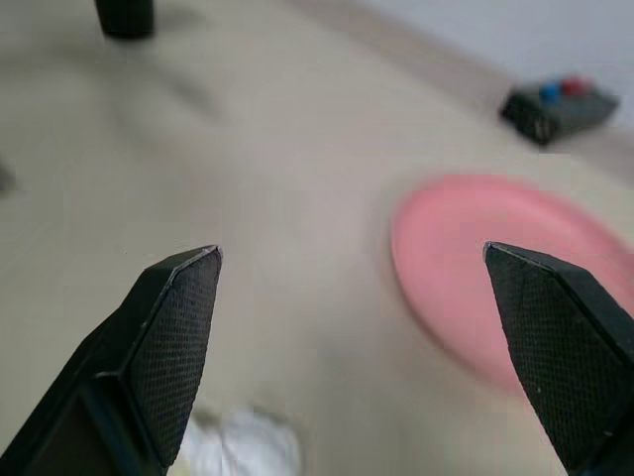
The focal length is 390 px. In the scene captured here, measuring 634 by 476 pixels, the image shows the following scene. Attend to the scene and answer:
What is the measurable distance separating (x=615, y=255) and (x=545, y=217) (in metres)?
0.06

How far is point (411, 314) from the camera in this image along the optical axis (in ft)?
0.85

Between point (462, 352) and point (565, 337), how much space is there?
0.17 m

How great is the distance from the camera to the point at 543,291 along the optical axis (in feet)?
0.25

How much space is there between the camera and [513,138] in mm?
480

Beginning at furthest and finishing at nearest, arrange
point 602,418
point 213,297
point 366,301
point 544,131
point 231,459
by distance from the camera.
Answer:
1. point 544,131
2. point 366,301
3. point 231,459
4. point 213,297
5. point 602,418

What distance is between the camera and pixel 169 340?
0.07 metres

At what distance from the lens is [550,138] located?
48.3cm

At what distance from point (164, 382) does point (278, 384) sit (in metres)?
0.15

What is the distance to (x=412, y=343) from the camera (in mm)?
243

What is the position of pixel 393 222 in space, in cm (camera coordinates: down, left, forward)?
(-1.1, -6.5, 32.2)

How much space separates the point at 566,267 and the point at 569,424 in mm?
29

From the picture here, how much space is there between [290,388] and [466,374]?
4.10 inches

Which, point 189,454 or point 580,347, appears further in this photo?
point 189,454

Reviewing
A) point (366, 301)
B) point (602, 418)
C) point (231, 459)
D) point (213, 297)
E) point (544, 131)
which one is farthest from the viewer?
point (544, 131)

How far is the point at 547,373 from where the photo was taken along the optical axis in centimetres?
7.4

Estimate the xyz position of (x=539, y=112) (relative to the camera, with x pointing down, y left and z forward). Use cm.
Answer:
(-14.8, -27.0, 46.5)

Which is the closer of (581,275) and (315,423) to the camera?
(581,275)

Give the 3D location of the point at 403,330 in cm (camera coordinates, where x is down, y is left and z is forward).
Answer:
(6.0, -5.7, 24.9)

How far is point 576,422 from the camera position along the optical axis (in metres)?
0.07

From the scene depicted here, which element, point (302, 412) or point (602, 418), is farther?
point (302, 412)

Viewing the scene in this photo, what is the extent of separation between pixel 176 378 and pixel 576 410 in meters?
0.07

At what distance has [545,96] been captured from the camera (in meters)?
0.50
